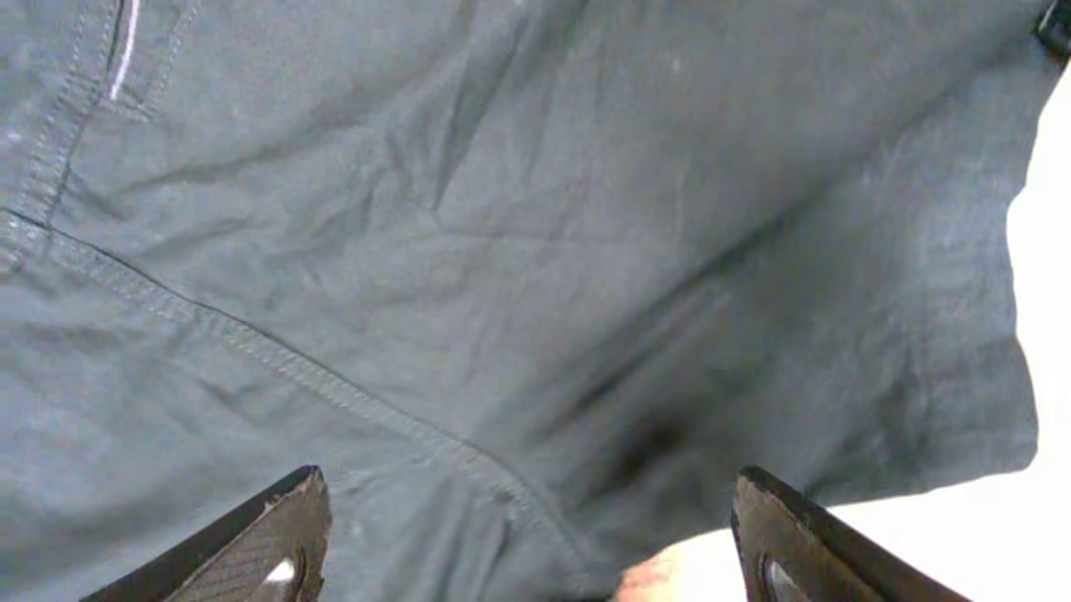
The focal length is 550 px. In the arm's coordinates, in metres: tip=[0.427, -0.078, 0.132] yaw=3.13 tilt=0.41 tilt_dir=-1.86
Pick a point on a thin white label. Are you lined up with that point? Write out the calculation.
Thin white label: pixel (128, 44)
Spot straight below the gripper: (495, 359)
Gap right in the image ≈ -0.141 m
Gap up in the image ≈ 0.124 m
Image right, in the arm's axes = (cos(yaw), sin(yaw)) = (cos(3.13), sin(3.13)) = (-1.000, 0.012)
Image up, in the arm's axes = (-sin(yaw), cos(yaw)) = (-0.012, -1.000)
Move = gap right × image right + gap up × image up = -0.141 × (-1.000, 0.012) + 0.124 × (-0.012, -1.000) = (0.140, -0.126) m
Target = tip + move = (0.427, -0.078) + (0.140, -0.126) = (0.567, -0.204) m
Length of the move = √(0.140² + (-0.126)²) = 0.188 m
Lined up (within 0.02 m)? 0.188 ≥ 0.02, so no
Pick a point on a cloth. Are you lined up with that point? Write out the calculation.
Cloth: pixel (501, 251)
Spot straight below the gripper: (495, 359)
Gap right in the image ≈ 0.002 m
Gap up in the image ≈ 0.047 m
Image right, in the arm's axes = (cos(yaw), sin(yaw)) = (cos(3.13), sin(3.13)) = (-1.000, 0.012)
Image up, in the arm's axes = (-sin(yaw), cos(yaw)) = (-0.012, -1.000)
Move = gap right × image right + gap up × image up = 0.002 × (-1.000, 0.012) + 0.047 × (-0.012, -1.000) = (-0.003, -0.047) m
Target = tip + move = (0.427, -0.078) + (-0.003, -0.047) = (0.424, -0.125) m
Length of the move = √((-0.003)² + (-0.047)²) = 0.047 m
Lined up (within 0.02 m)? 0.047 ≥ 0.02, so no
